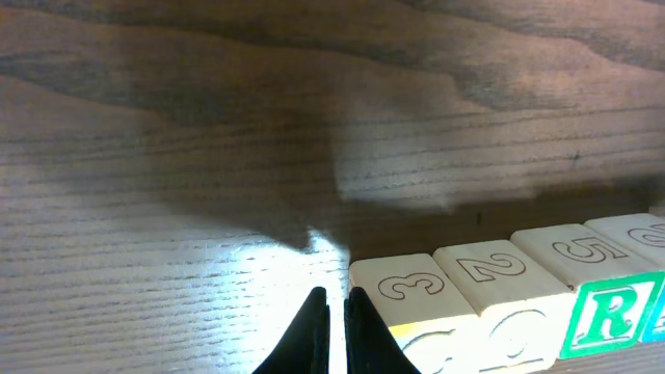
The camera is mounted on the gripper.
Let me know the depth of the spot at pixel x=434, y=162. Answer in m. Just the number.
0.105
Looking at this photo, is the spot at pixel x=301, y=326 or the spot at pixel x=298, y=205 farther from where the picture was taken?
spot at pixel x=298, y=205
Depth to the spot at pixel x=610, y=137, please. Answer in m. Just the number.
0.115
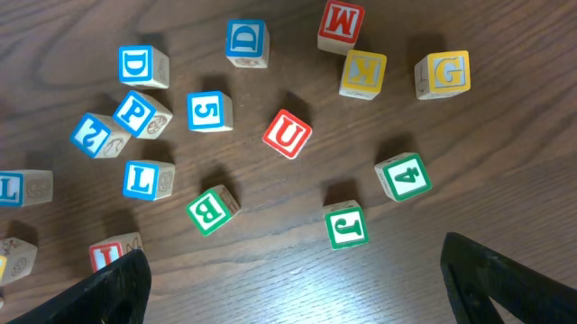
Let me know the depth of the spot at pixel x=501, y=282. Answer in m. Just the number.
0.069
Looking at this photo, is the spot at pixel x=260, y=157 or the spot at pixel x=475, y=244 farther from where the picture was taken?
spot at pixel x=260, y=157
Depth to the spot at pixel x=65, y=139, please. Answer in m. Just the number.
0.285
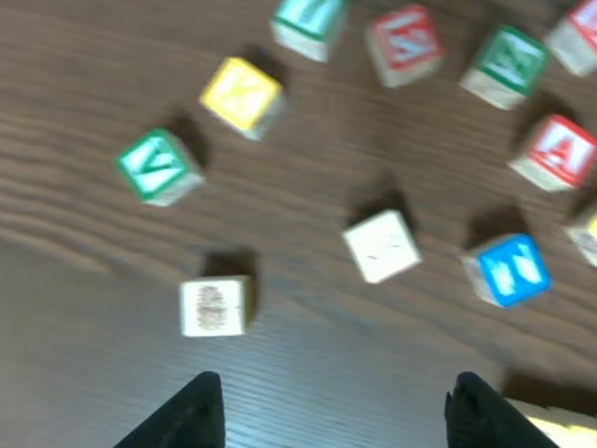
Let me know the depth of the spot at pixel x=221, y=278. Answer in m. Just the number.
0.270
Depth to the spot at pixel x=376, y=367, please. Answer in m. Just the number.
0.289
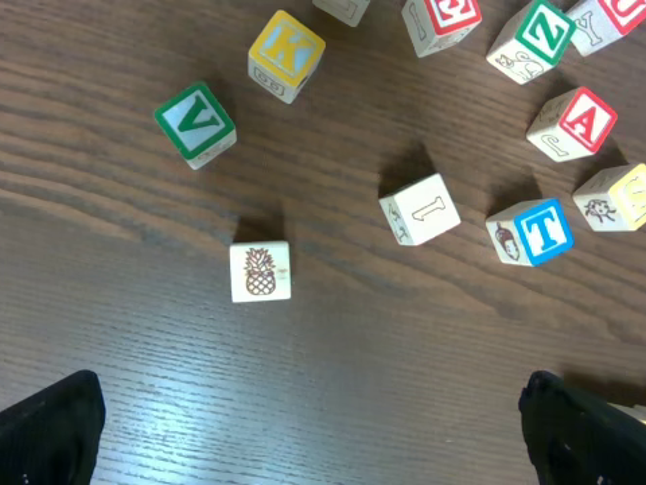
Let me know the depth of the spot at pixel x=11, y=194. Answer in m. Just the number.
0.229
Depth to the spot at pixel x=506, y=58, please. Answer in m. Just the number.
0.263
